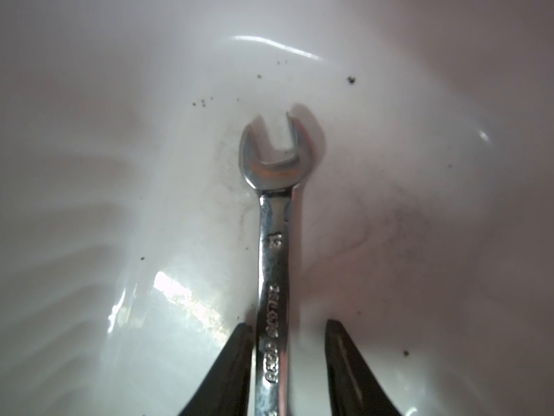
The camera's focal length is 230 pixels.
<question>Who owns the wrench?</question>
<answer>I can't tell from the photo who owns the wrench.</answer>
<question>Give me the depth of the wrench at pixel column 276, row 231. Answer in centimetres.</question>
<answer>8.4</answer>
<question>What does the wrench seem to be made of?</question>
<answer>Shiny metal</answer>
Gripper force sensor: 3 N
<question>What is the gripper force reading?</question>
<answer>3 N</answer>
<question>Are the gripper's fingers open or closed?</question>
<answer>The gripper's fingers are open, with a gap between their tips.</answer>
